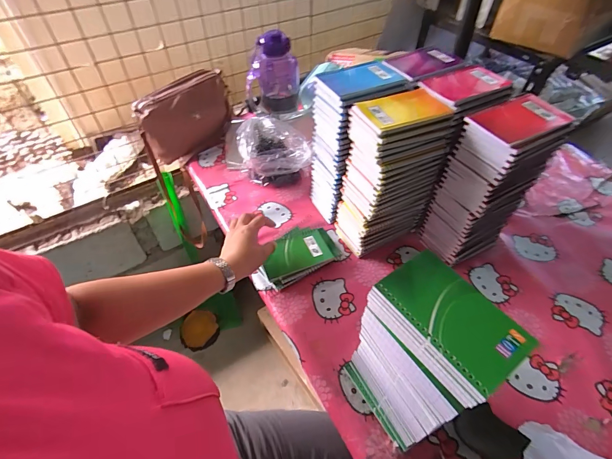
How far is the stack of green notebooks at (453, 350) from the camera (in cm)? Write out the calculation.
Endpoints: (504, 312), (389, 437)
Physical span ≈ 20.8 cm
Span in the image = √((504 − 389)² + (437 − 312)²) = 170 px
Focal length ≈ 340 px
Distance from the camera = focal length × physical span / span in the image = 340 × 20.8 / 170 = 41.6 cm
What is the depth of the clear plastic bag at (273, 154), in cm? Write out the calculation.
Endpoints: (226, 151), (311, 152)
Physical span ≈ 20.7 cm
Span in the image = √((311 − 226)² + (152 − 151)²) = 85 px
Distance from the camera = focal length × physical span / span in the image = 340 × 20.7 / 85 = 82.8 cm
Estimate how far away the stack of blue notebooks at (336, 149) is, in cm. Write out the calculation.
Endpoints: (392, 68), (313, 204)
Physical span ≈ 31.1 cm
Span in the image = √((392 − 313)² + (204 − 68)²) = 157 px
Distance from the camera = focal length × physical span / span in the image = 340 × 31.1 / 157 = 67.4 cm
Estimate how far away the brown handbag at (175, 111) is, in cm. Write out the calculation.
Endpoints: (142, 130), (227, 89)
Physical span ≈ 24.8 cm
Span in the image = √((227 − 142)² + (130 − 89)²) = 94 px
Distance from the camera = focal length × physical span / span in the image = 340 × 24.8 / 94 = 89.7 cm
